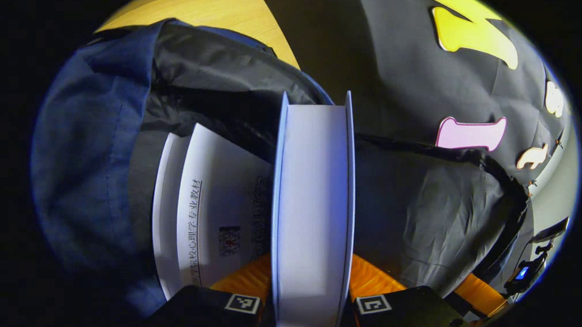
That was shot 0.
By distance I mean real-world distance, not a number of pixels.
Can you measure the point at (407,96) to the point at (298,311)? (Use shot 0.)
approximately 0.492 meters

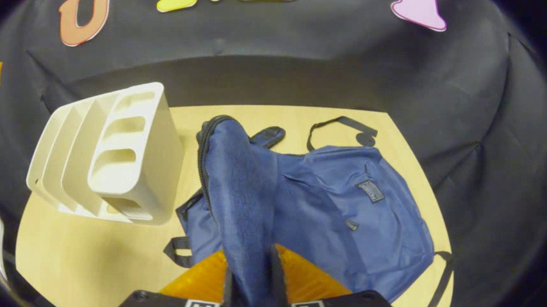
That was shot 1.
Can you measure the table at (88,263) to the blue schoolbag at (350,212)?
approximately 0.536 meters

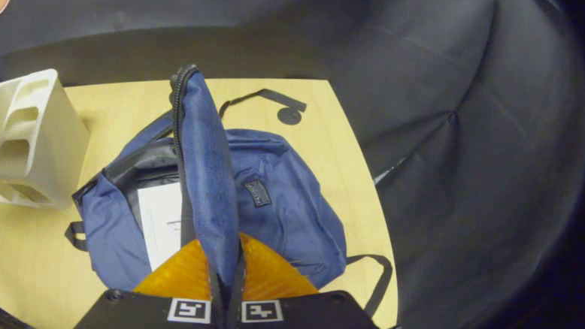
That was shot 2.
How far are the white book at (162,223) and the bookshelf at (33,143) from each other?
approximately 0.254 meters

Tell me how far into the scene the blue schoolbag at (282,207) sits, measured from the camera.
approximately 0.366 meters

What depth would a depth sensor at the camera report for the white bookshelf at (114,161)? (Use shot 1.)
approximately 0.290 meters

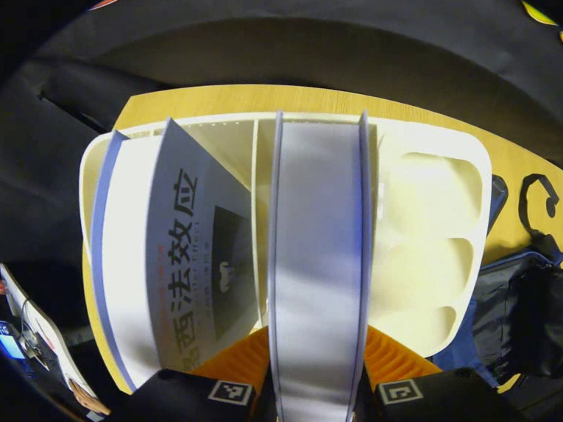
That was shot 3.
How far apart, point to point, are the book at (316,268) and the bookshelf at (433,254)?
approximately 0.098 meters

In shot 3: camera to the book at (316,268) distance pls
approximately 0.089 meters

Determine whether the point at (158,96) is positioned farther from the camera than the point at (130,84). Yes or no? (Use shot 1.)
no

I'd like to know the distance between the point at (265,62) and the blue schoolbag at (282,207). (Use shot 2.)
approximately 0.405 meters

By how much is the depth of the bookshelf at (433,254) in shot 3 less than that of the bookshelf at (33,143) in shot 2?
0.080 meters

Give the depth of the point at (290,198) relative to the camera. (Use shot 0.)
approximately 0.097 meters

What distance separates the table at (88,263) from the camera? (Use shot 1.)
approximately 0.246 meters

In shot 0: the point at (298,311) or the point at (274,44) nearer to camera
the point at (298,311)

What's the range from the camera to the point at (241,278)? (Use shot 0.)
approximately 0.087 meters

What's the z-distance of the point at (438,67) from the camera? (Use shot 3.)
approximately 0.209 meters

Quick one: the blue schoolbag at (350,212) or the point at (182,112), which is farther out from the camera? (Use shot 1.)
the point at (182,112)

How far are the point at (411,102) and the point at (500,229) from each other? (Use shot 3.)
approximately 0.313 meters

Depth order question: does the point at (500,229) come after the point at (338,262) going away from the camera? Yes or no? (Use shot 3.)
yes

